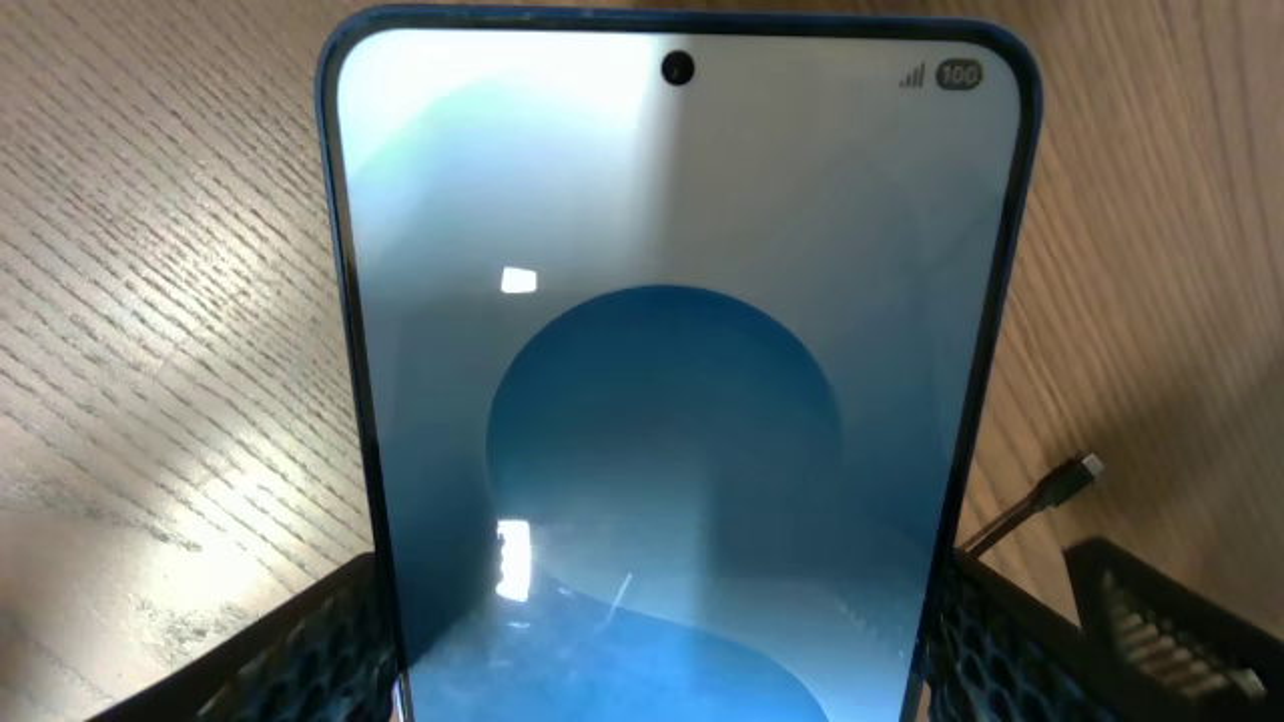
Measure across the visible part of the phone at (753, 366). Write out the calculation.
True size ≈ 7.6 cm
Opposite edges: (351, 362), (985, 369)
Size in pixels = √((985 - 351)² + (369 - 362)²) = 634 px
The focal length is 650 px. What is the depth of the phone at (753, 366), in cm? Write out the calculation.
Distance = focal length × true size / size in pixels = 650 × 7.6 / 634 = 7.8 cm
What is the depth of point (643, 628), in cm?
9.0
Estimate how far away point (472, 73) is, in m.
0.068
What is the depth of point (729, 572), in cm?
8.6
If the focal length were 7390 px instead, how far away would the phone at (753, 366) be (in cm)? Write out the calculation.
Distance = focal length × true size / size in pixels = 7390 × 7.6 / 634 = 88.6 cm
